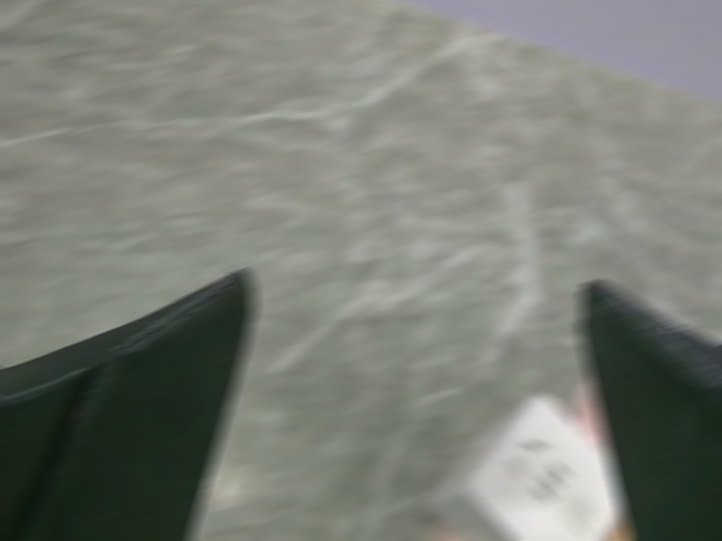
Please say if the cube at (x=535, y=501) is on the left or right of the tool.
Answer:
right
